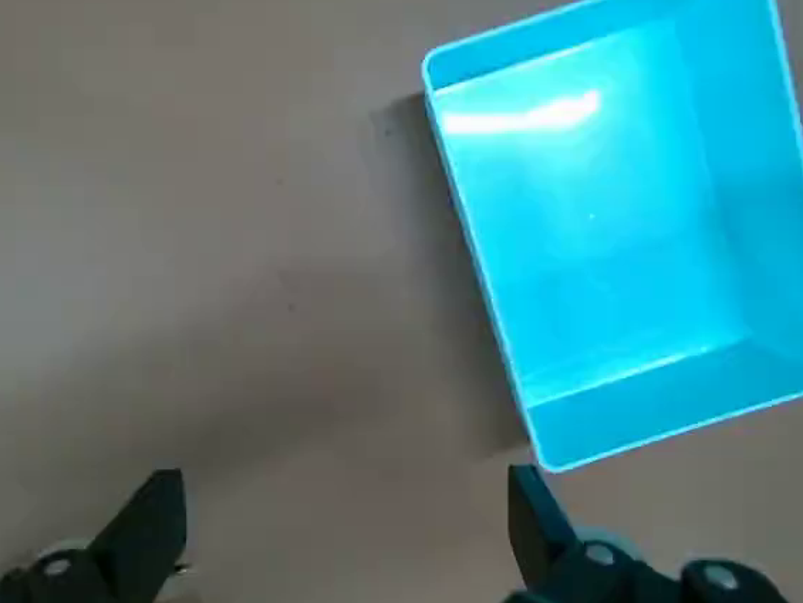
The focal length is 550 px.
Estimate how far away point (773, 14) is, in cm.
37.3
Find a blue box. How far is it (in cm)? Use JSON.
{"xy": [628, 205], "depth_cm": 48.2}
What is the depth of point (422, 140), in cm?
47.4
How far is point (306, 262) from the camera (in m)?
0.488
